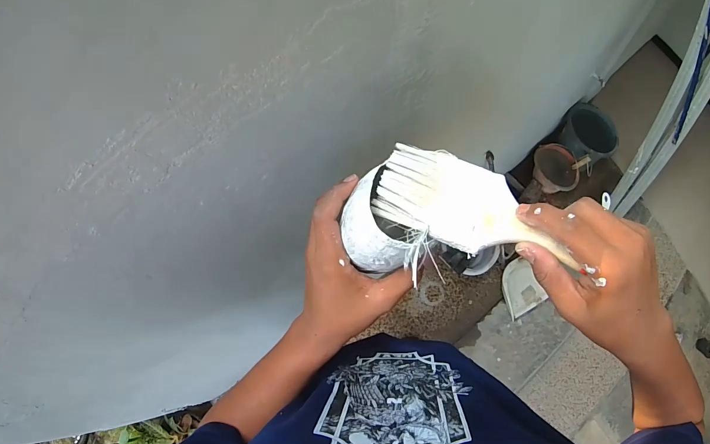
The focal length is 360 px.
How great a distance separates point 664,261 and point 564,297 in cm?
219.4

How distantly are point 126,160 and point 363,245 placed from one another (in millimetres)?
190

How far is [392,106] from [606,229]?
280mm

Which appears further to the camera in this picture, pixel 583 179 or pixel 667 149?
pixel 583 179

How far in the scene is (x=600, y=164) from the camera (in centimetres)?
180.1

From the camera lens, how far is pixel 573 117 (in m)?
1.547

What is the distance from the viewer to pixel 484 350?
4.855 ft

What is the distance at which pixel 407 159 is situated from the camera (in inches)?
10.65

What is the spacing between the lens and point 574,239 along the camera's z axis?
19.8cm

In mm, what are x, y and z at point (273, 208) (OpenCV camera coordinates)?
(-98, -16, 435)

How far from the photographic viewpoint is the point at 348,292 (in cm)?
32.1

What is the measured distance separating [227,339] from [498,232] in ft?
2.142

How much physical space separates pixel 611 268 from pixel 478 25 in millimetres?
314

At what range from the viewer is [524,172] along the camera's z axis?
1663 millimetres

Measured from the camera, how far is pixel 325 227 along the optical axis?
0.308 meters

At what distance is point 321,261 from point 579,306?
0.215 metres

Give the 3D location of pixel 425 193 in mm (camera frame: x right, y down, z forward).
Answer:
(51, -20, 261)

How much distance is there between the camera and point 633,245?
7.21 inches

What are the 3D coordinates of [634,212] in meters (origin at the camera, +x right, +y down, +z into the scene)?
(1.605, -0.031, 1.628)
